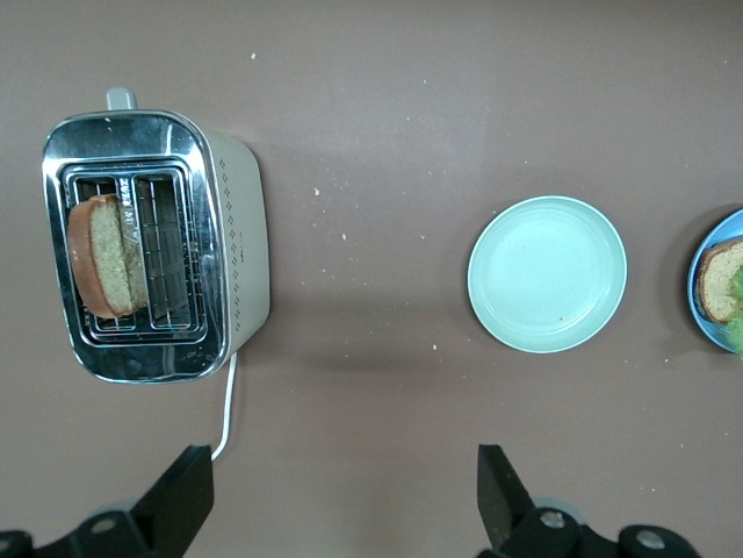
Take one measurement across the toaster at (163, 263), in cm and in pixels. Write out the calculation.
Actual size ≈ 24.4 cm
Edges: (141, 109), (180, 381)
Size in pixels = √((180 − 141)² + (381 − 109)²) = 275 px
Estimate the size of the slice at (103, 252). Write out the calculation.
Actual size ≈ 10.3 cm
Edges: (92, 196), (117, 317)
Size in pixels = √((117 − 92)² + (317 − 196)²) = 124 px
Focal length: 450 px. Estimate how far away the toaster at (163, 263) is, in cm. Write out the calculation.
Depth = focal length × actual size ÷ size in pixels = 450 × 24.4 ÷ 275 = 39.9 cm
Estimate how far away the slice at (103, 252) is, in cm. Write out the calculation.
Depth = focal length × actual size ÷ size in pixels = 450 × 10.3 ÷ 124 = 37.4 cm
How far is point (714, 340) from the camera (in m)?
0.575
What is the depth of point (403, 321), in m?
0.596
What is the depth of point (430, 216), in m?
0.573
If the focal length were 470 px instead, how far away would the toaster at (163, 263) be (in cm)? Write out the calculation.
Depth = focal length × actual size ÷ size in pixels = 470 × 24.4 ÷ 275 = 41.7 cm
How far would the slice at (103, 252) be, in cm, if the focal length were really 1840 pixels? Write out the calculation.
Depth = focal length × actual size ÷ size in pixels = 1840 × 10.3 ÷ 124 = 152.8 cm
